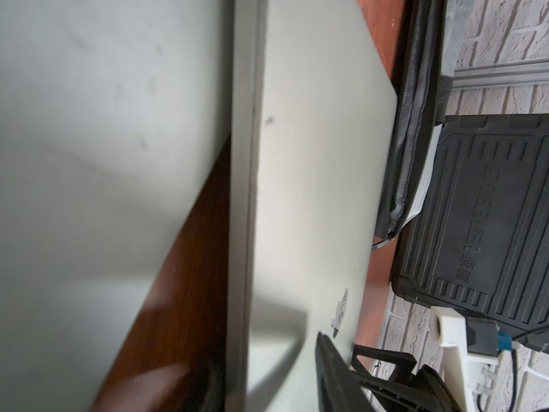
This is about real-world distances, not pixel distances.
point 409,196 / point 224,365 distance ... 24.0 cm
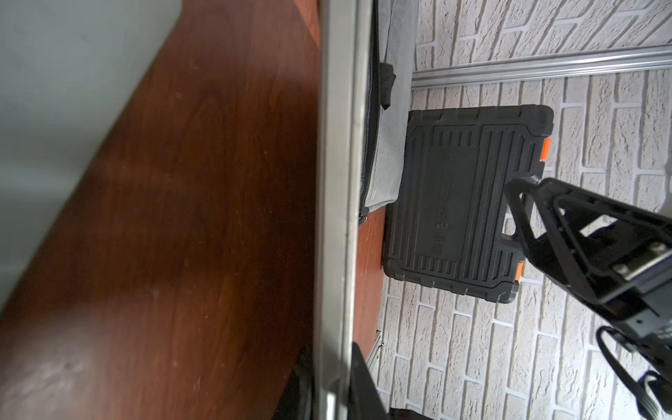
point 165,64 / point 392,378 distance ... 89.7 cm
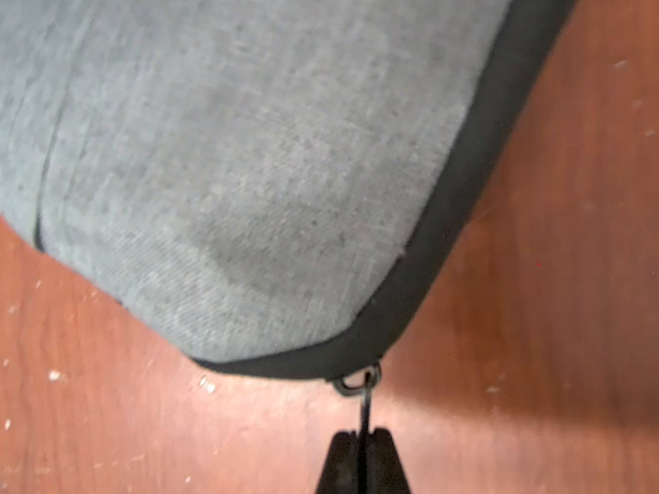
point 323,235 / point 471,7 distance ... 5.4 cm
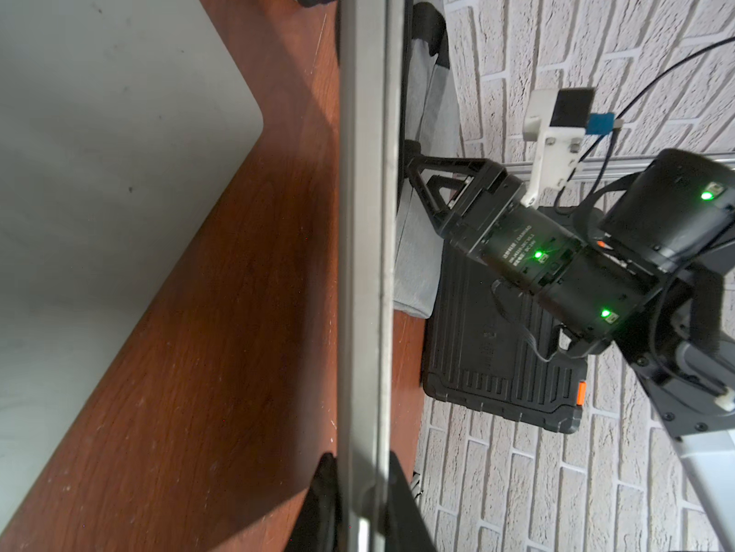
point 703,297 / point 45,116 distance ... 35.5 cm
